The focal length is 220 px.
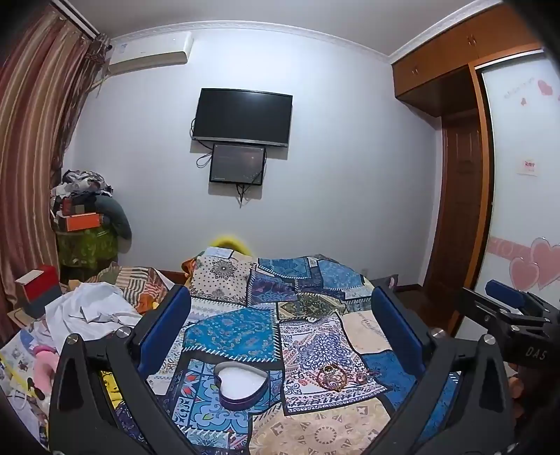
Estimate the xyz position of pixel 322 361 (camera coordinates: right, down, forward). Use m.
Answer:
(0.081, 0.264, 0.353)

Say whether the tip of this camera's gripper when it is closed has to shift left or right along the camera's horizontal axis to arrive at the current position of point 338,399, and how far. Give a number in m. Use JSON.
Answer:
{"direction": "right", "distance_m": 0.092}

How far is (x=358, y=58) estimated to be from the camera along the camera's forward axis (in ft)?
5.08

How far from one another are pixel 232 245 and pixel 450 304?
210.8 cm

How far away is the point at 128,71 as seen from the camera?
1236 millimetres

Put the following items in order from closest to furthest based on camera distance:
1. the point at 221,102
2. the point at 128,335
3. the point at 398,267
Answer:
1. the point at 128,335
2. the point at 221,102
3. the point at 398,267

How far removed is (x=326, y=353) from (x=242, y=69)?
6.336 ft

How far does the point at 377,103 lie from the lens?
65.28 inches

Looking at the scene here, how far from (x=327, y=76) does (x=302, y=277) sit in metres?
1.70

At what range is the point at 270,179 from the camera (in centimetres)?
163.8

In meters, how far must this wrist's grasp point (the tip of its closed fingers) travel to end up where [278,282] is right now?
0.78

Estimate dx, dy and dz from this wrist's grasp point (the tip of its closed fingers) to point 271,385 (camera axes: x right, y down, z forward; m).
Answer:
(-0.016, 0.265, 0.194)

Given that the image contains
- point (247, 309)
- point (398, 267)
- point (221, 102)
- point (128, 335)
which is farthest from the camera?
point (398, 267)

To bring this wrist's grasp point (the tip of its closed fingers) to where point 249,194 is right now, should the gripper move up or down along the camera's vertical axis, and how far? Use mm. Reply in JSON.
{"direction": "up", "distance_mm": 278}

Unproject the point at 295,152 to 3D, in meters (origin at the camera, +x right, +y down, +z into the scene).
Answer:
(0.121, -0.576, 1.632)

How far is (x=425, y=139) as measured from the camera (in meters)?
1.80

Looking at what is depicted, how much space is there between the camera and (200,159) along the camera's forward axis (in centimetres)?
152.5

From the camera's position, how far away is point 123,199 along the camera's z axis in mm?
1454

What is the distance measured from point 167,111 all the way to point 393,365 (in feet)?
6.56

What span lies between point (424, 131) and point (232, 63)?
6.677 feet

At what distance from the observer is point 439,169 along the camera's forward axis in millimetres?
1835

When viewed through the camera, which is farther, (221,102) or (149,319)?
(221,102)

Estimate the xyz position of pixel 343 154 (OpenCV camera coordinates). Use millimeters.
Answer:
(530, -600, 1692)

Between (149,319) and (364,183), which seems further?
(364,183)

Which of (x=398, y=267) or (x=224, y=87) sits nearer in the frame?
(x=224, y=87)

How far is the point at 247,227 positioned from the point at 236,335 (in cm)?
124.8

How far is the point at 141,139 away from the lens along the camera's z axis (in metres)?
1.41
